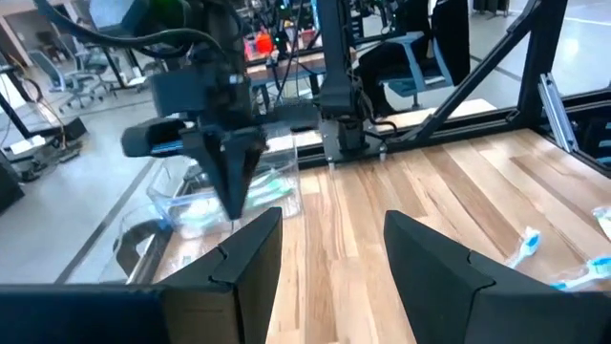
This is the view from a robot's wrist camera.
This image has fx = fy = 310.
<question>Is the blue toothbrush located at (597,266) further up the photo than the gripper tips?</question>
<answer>no</answer>
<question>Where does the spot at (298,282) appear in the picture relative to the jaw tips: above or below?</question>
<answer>below</answer>
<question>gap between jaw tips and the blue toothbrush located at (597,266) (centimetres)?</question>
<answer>around 40.8 cm</answer>
